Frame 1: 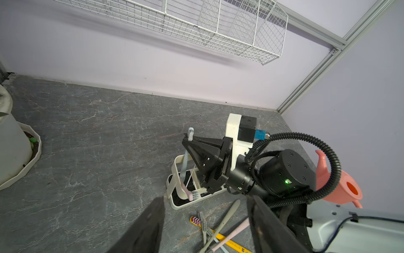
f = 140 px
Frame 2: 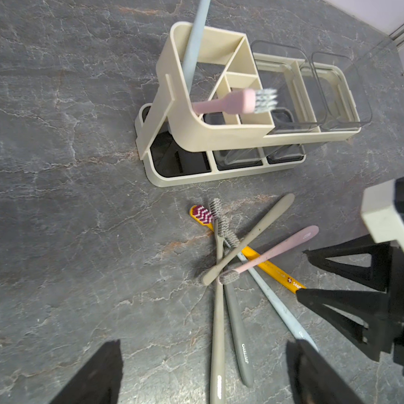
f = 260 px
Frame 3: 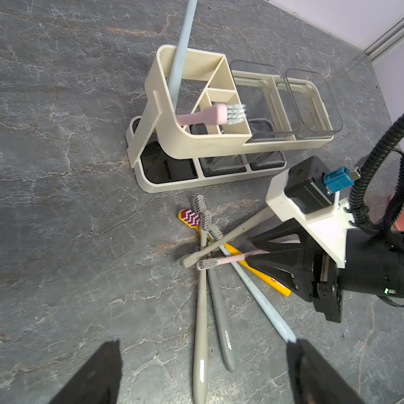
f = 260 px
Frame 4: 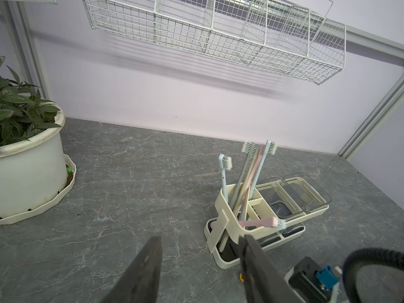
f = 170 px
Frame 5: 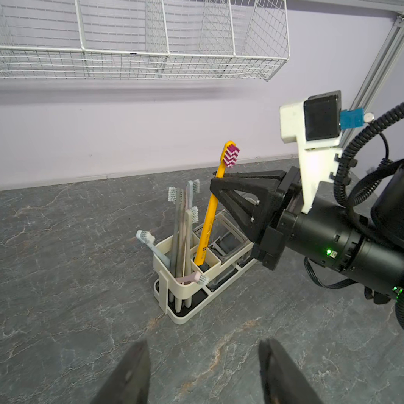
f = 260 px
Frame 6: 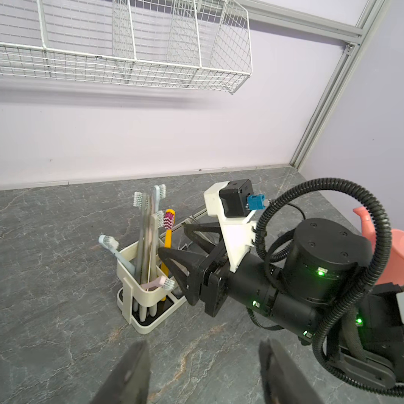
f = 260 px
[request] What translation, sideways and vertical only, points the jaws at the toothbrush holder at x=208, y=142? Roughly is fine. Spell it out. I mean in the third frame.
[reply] six millimetres right; forty millimetres up
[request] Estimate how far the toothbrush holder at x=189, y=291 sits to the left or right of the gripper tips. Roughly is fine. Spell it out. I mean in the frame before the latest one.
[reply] fifteen millimetres left
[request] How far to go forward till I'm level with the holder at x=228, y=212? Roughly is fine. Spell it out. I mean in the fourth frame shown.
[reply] one hundred twenty-nine millimetres
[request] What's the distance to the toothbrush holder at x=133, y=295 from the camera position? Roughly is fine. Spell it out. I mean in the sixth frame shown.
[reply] three hundred fifty-three millimetres
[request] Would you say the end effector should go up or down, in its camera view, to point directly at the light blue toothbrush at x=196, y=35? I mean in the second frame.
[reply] up
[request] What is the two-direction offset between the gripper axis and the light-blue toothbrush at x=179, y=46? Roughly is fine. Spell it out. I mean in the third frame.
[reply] seventeen millimetres left; one hundred six millimetres up
